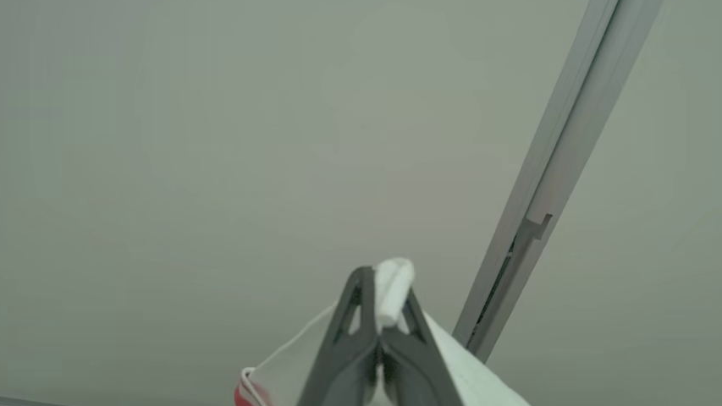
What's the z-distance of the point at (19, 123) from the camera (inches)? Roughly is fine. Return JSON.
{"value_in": 17}
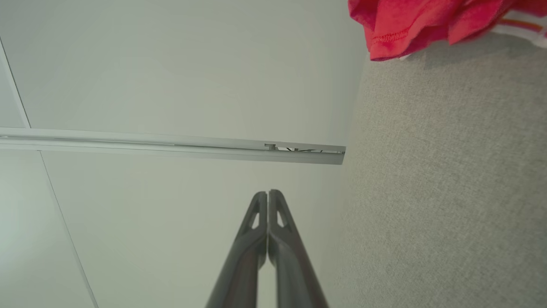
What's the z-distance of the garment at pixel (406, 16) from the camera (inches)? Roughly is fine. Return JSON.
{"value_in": 7}
